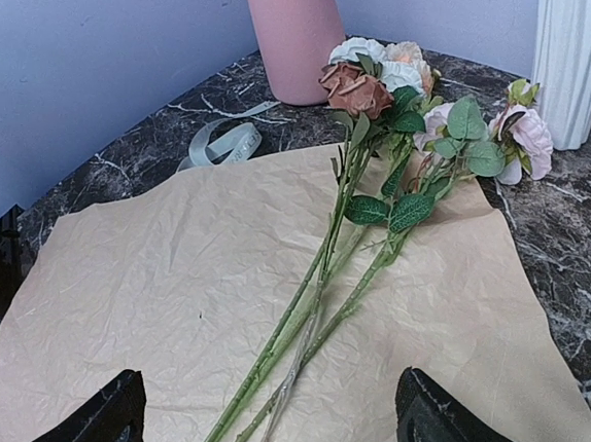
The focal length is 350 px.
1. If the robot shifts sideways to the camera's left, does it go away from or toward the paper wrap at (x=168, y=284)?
toward
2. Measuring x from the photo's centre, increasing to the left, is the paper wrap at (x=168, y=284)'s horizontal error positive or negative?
positive
